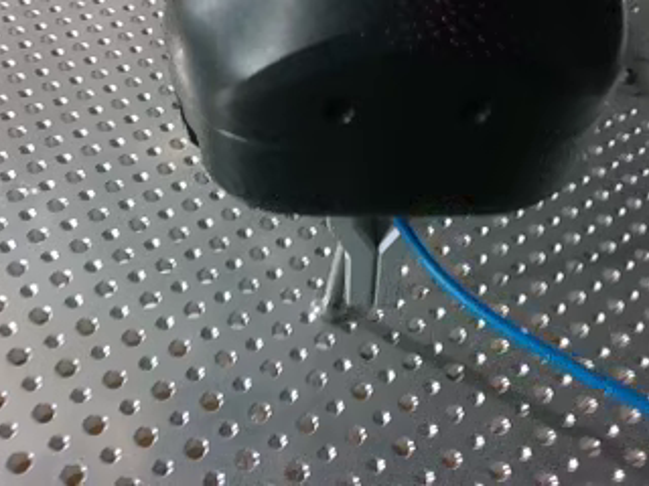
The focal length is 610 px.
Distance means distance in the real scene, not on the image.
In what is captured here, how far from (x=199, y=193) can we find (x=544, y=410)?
0.196 m

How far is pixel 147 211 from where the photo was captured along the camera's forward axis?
0.307 metres

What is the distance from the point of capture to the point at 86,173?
31.7cm

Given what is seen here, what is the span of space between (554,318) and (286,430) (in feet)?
0.473

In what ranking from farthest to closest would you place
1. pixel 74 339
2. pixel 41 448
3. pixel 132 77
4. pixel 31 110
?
pixel 132 77, pixel 31 110, pixel 74 339, pixel 41 448

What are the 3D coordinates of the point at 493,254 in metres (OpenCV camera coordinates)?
(0.089, 0.006, 0.322)

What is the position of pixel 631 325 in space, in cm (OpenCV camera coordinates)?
(15.3, 4.1, 30.6)

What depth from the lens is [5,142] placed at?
0.321 metres

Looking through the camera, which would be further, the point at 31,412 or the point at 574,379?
the point at 574,379

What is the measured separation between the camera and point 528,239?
331mm

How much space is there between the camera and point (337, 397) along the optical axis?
0.260m

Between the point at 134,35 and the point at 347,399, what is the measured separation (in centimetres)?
26.9

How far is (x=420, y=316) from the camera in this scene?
0.955 feet

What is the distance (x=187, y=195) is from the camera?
0.317 meters

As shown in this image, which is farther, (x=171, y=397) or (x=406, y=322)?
(x=406, y=322)

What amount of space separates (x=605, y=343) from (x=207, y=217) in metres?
0.204

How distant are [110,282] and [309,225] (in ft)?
0.328

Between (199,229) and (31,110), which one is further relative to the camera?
(31,110)

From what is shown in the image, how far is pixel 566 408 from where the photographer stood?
0.272m

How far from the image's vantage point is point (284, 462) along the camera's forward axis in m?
0.240

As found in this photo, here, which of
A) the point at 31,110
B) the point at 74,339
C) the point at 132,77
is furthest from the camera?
the point at 132,77

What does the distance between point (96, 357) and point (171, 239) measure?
68 mm

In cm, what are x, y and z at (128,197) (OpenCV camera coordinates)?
(-9.8, -2.3, 31.1)
